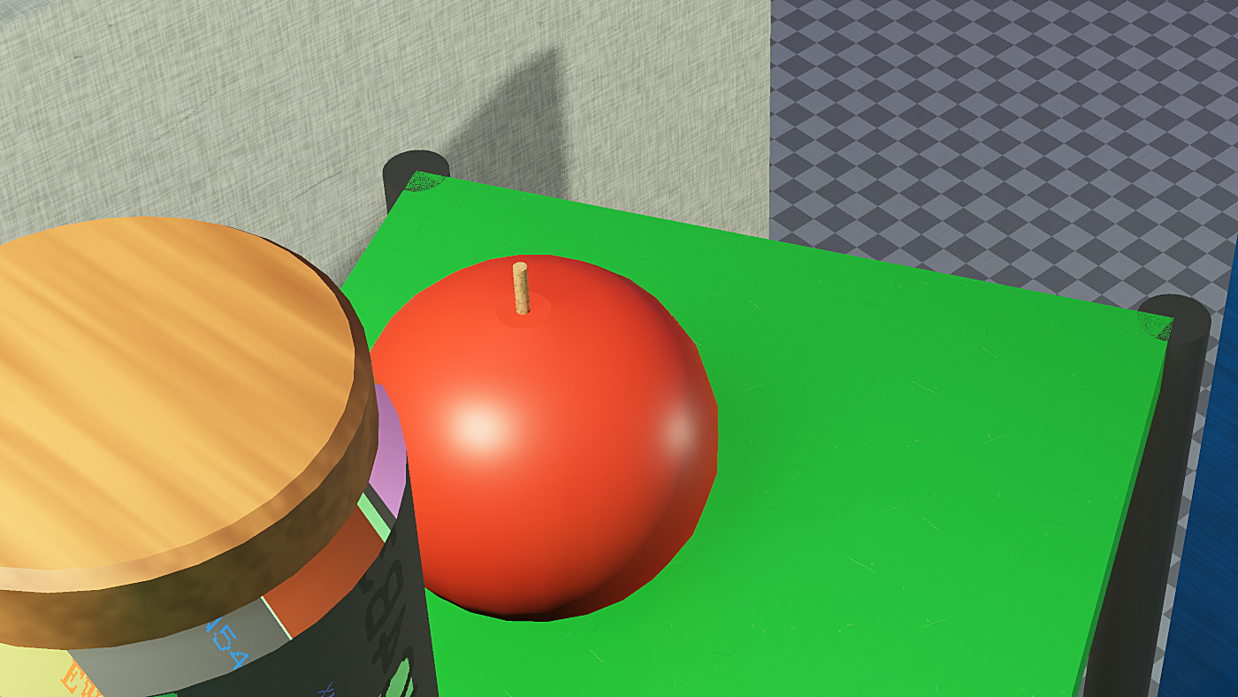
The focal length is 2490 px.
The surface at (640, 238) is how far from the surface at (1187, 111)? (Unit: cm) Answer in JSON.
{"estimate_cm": 252.8}

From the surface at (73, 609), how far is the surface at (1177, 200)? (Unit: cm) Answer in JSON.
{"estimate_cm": 264.8}

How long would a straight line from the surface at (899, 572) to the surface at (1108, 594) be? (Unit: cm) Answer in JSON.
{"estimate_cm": 12.1}

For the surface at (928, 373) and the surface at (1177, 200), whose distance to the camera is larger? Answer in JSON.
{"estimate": "surface at (1177, 200)"}

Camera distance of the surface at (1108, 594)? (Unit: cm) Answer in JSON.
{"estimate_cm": 58.3}

